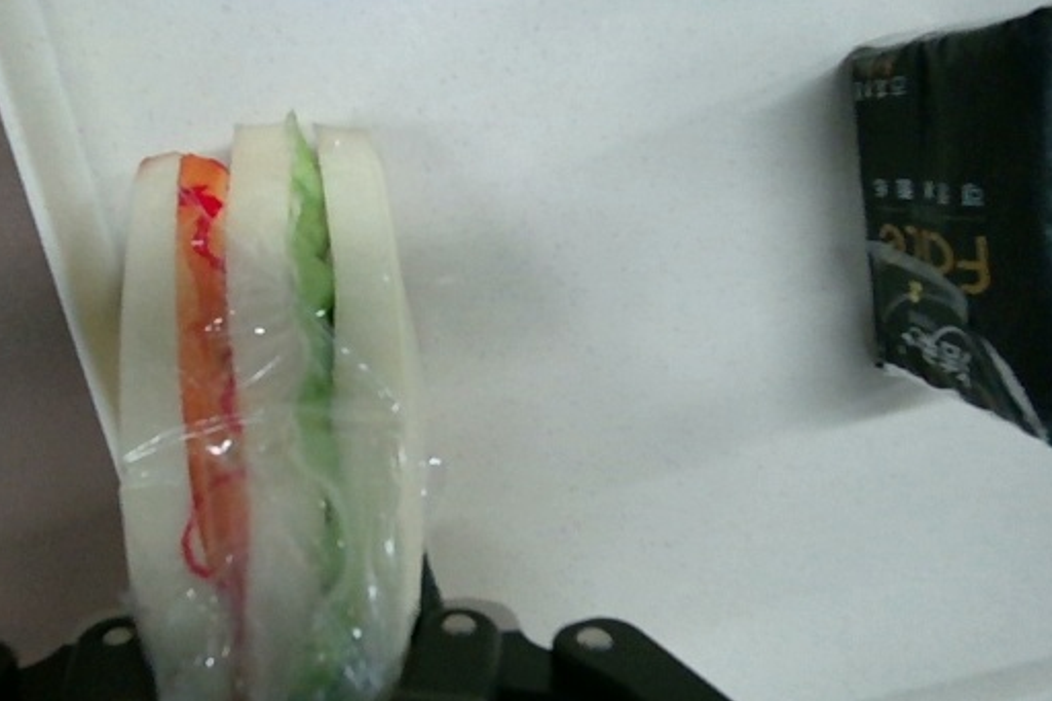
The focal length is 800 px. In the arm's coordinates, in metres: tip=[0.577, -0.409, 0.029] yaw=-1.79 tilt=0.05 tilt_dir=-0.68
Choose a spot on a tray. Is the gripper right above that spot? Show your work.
Tray: pixel (611, 105)
Spot straight below the gripper: (351, 555)
Gap right in the picture ≈ 0.058 m
Gap up in the picture ≈ 0.092 m
Picture right, in the arm's axes = (cos(yaw), sin(yaw)) = (cos(-1.79), sin(-1.79)) = (-0.217, -0.976)
Picture up, in the arm's axes = (-sin(yaw), cos(yaw)) = (0.976, -0.217)
Move = gap right × picture right + gap up × picture up = 0.058 × (-0.217, -0.976) + 0.092 × (0.976, -0.217) = (0.077, -0.077) m
Target = tip + move = (0.577, -0.409) + (0.077, -0.077) = (0.654, -0.486) m
Length of the move = √(0.077² + (-0.077)²) = 0.109 m
Lined up (within 0.02 m)? 0.109 ≥ 0.02, so no
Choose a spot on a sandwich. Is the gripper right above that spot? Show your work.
Sandwich: pixel (272, 414)
Spot straight below the gripper: (351, 555)
Gap right in the picture ≈ -0.009 m
Gap up in the picture ≈ 0.041 m
Picture right, in the arm's axes = (cos(yaw), sin(yaw)) = (cos(-1.79), sin(-1.79)) = (-0.217, -0.976)
Picture up, in the arm's axes = (-sin(yaw), cos(yaw)) = (0.976, -0.217)
Move = gap right × picture right + gap up × picture up = -0.009 × (-0.217, -0.976) + 0.041 × (0.976, -0.217) = (0.042, 0.000) m
Target = tip + move = (0.577, -0.409) + (0.042, 0.000) = (0.619, -0.409) m
Length of the move = √(0.042² + 0.000²) = 0.042 m
Lined up (within 0.02 m)? 0.042 ≥ 0.02, so no
